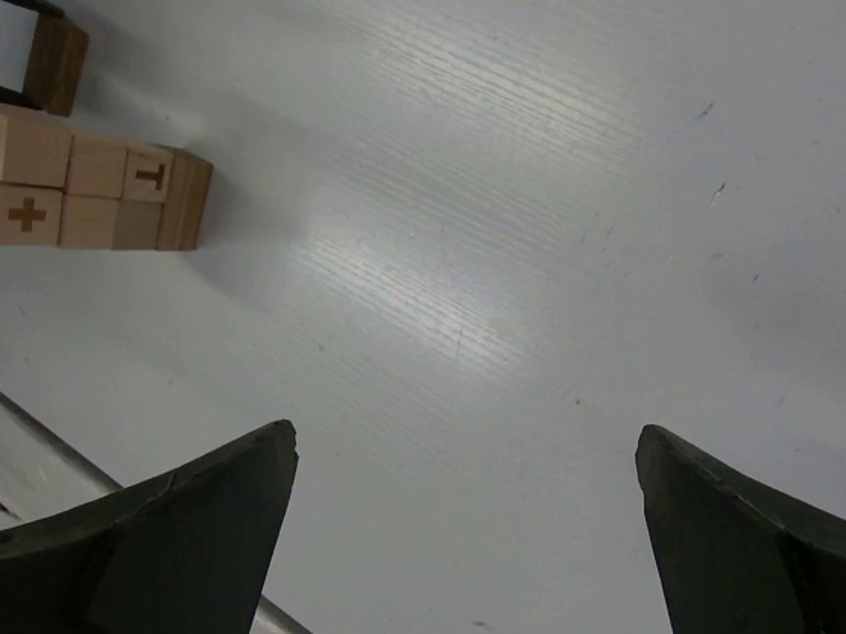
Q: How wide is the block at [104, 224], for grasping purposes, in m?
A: around 0.028 m
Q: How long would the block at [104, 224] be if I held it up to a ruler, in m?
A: around 0.054 m
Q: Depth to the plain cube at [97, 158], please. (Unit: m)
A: around 0.309 m
